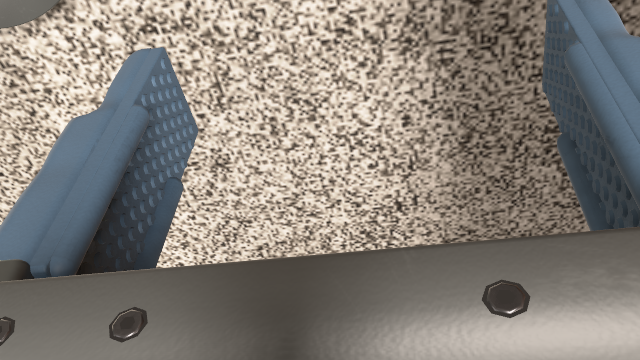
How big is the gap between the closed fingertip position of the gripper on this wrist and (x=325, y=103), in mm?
985

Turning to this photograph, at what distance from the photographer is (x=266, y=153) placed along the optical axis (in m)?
1.222

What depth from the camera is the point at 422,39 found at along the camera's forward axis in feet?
3.363

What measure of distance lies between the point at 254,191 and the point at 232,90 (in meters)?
0.269

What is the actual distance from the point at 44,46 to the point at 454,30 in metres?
0.759

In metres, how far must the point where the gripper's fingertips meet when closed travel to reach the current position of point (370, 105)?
0.986

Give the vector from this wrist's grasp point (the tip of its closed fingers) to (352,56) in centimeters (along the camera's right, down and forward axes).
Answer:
(5.1, -19.7, 90.6)

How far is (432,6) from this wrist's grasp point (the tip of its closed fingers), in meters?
0.894

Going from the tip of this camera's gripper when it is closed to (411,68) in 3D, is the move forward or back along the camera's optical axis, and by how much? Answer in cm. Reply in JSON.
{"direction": "forward", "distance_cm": 91.5}

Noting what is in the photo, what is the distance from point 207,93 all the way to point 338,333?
1.107 m

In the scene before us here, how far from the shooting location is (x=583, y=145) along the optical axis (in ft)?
0.381

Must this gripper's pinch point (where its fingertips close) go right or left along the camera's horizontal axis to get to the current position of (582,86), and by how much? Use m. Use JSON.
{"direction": "right", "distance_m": 0.039}

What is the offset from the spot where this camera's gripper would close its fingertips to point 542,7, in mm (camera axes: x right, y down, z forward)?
(368, -262, 822)

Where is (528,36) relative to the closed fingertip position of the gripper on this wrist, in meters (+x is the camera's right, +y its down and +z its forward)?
(0.358, -0.222, 0.859)

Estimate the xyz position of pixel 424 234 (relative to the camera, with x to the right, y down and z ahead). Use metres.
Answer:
(0.247, 0.129, 1.358)

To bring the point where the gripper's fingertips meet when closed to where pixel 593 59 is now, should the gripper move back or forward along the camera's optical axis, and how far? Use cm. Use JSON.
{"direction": "back", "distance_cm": 4.3}

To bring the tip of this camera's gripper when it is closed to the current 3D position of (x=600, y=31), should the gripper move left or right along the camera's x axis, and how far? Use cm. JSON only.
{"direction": "right", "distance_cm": 4.7}

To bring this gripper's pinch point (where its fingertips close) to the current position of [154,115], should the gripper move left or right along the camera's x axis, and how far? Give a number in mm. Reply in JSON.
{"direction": "left", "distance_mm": 49}

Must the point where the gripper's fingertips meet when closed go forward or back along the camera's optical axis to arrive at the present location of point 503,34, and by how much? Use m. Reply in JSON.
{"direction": "forward", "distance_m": 0.859}

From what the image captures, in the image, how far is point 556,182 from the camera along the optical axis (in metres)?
1.227
